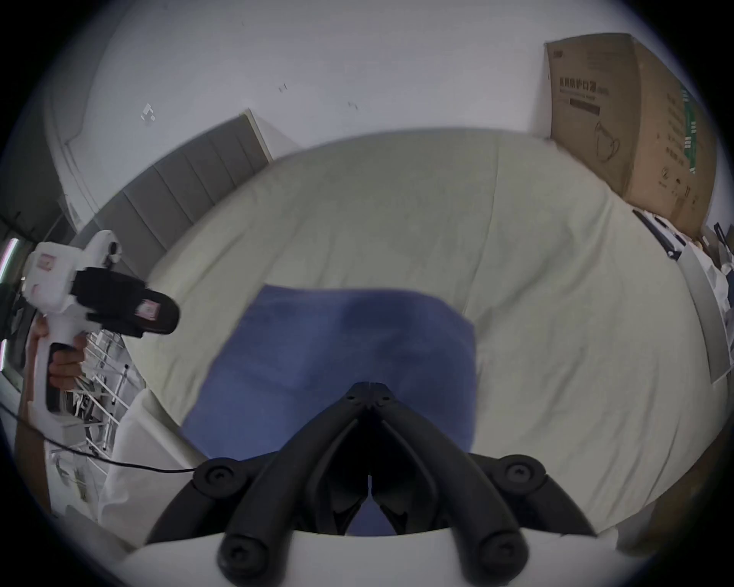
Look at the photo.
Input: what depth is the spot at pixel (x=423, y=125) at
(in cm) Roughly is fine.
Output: 78 centimetres.
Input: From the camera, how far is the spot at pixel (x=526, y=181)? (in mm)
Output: 326 millimetres.
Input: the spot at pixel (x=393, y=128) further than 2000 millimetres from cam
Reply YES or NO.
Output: NO.
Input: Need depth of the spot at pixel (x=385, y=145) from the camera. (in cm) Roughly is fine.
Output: 63 centimetres.
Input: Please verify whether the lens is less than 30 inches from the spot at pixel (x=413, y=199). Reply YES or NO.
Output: YES.
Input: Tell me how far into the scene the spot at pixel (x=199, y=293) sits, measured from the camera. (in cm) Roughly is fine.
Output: 33 centimetres.
